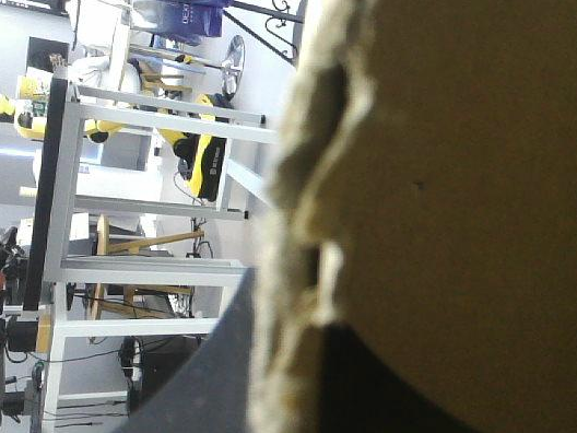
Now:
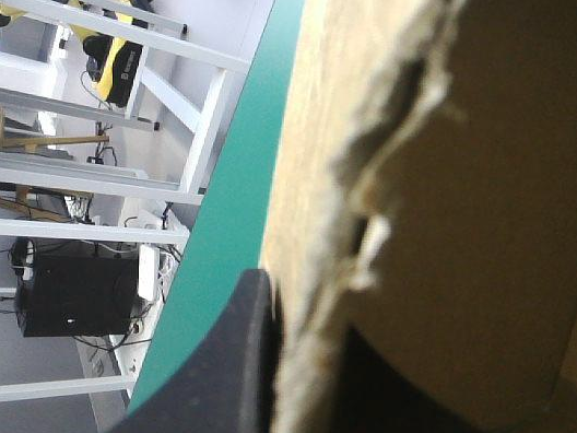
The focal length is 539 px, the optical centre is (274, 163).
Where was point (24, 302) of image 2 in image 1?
[134, 403]
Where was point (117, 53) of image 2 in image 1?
[204, 150]
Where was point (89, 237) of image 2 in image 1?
[191, 332]
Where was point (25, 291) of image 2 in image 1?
[135, 392]
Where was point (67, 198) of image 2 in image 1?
[170, 296]
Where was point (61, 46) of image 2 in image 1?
[156, 154]
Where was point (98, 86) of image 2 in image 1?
[190, 184]
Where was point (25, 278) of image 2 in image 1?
[134, 379]
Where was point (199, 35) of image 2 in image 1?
[277, 122]
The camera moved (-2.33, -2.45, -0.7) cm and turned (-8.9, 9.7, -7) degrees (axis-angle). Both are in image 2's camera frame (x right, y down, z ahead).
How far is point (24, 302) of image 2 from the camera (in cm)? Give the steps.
Same point in image 1: (134, 403)
Lens distortion: small
With the camera's turn undone = (134, 403) rotated by (8.9, -9.7, 7) degrees = (18, 296)
Shift in x = 18 - 24 = -6 px, too small to triangulate
Depth by eye: about 217.5 cm
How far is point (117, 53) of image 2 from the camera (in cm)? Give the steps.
Same point in image 1: (204, 150)
Lens distortion: small
With the camera's turn undone = (204, 150) rotated by (8.9, -9.7, 7) degrees = (114, 48)
Shift in y = 48 - 53 = -5 px, too small to triangulate
Depth by eye: about 323.1 cm
